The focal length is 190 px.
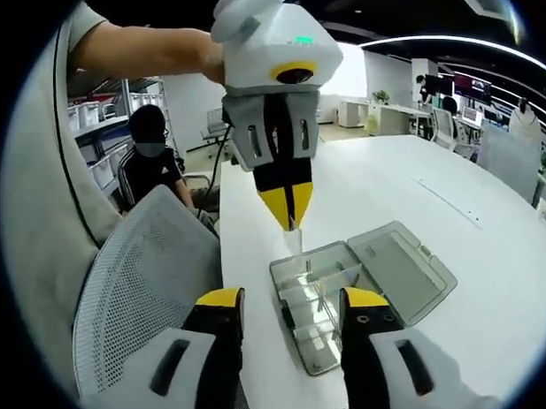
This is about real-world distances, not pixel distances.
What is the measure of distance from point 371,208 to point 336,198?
0.295ft

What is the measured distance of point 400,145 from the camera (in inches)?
29.82

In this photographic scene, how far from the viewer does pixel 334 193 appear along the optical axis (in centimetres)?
46.2

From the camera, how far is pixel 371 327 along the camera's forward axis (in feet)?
0.19

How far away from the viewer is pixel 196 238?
324 mm

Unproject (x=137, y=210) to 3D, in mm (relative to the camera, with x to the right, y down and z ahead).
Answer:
(-206, 9, 230)

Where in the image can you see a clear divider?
[293, 239]

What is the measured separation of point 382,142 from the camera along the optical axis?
0.80m

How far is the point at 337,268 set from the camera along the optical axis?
0.889 feet

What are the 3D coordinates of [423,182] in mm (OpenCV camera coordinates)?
(470, -72, 445)

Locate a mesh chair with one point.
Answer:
[138, 282]

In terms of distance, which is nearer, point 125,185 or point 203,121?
point 125,185

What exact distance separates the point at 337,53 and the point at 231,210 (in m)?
0.42

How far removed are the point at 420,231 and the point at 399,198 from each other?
5.06 inches

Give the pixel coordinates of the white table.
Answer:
[484,194]

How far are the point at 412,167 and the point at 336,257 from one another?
0.54 metres

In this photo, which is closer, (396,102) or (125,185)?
(125,185)

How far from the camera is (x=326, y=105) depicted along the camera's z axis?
430.6 centimetres

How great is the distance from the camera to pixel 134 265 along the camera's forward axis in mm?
187

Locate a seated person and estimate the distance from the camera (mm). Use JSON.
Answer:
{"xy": [152, 164], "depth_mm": 875}

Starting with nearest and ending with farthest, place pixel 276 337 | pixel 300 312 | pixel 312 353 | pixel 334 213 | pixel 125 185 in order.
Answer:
pixel 312 353 < pixel 276 337 < pixel 300 312 < pixel 334 213 < pixel 125 185
